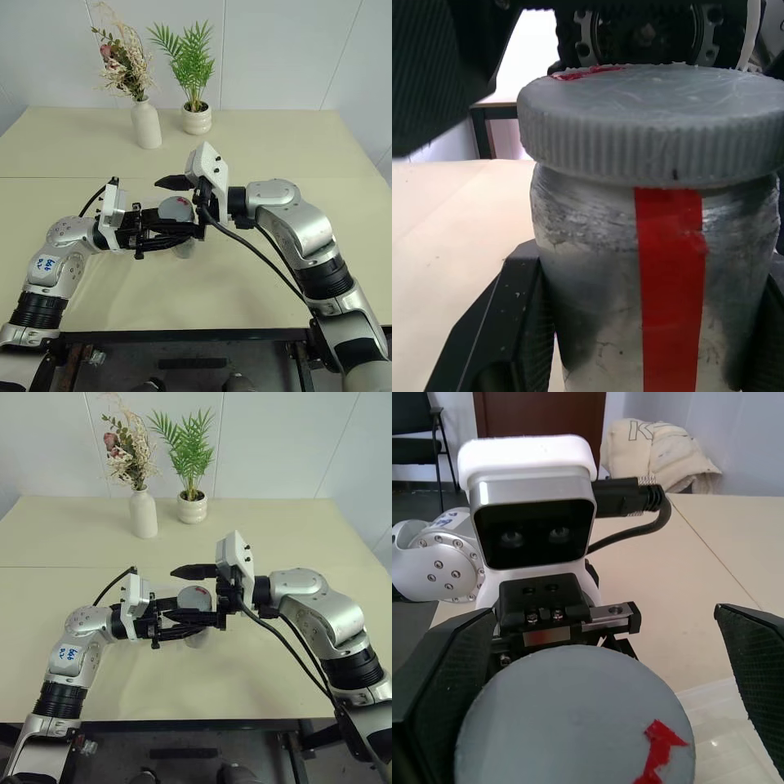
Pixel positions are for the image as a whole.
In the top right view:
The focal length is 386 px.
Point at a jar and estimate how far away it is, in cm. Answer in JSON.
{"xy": [671, 358], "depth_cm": 6.7}
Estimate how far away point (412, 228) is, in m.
0.424
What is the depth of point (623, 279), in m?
0.061
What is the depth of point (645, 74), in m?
0.079
